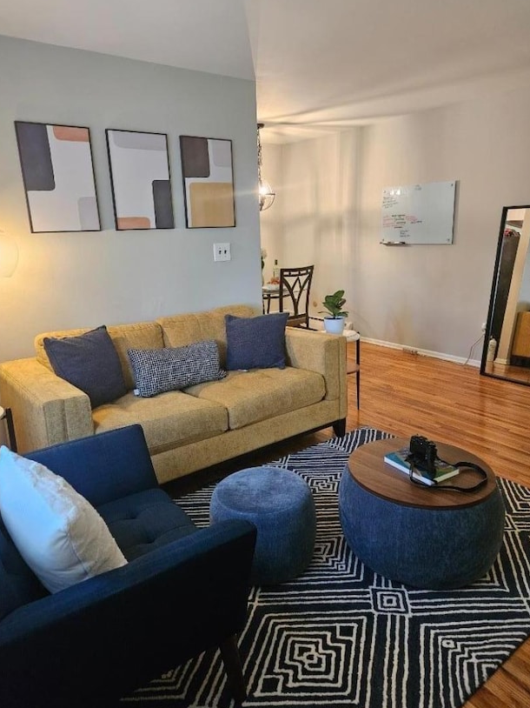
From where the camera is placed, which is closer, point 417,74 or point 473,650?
point 473,650

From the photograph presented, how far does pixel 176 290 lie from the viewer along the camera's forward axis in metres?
3.25

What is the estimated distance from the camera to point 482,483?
177 centimetres

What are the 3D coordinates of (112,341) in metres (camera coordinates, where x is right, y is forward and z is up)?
(-0.89, 2.72, 0.07)

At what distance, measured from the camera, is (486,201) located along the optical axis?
4.34 meters

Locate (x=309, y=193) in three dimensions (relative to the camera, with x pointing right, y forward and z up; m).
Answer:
(0.58, 6.05, 2.07)

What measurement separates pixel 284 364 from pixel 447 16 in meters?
2.10

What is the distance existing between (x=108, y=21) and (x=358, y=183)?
3.67m

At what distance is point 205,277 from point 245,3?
1641mm

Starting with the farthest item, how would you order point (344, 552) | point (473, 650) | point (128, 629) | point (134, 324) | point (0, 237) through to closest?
point (134, 324) > point (0, 237) > point (344, 552) > point (473, 650) > point (128, 629)

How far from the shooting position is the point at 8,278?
2.63 m

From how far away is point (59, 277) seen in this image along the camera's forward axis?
9.15 ft

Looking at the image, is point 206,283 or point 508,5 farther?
point 206,283

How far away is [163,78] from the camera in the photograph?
2950 mm

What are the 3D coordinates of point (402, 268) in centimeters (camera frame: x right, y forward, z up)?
(152, 517, 95)

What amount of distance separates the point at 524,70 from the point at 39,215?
3495 millimetres

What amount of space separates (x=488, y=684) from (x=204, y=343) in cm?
213

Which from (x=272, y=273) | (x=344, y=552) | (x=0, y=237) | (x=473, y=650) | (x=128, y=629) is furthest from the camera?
(x=272, y=273)

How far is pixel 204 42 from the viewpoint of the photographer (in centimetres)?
260

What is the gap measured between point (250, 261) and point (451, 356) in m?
2.55

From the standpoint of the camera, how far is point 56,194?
8.81 feet

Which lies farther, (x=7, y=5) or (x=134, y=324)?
(x=134, y=324)

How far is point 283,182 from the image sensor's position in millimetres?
6332
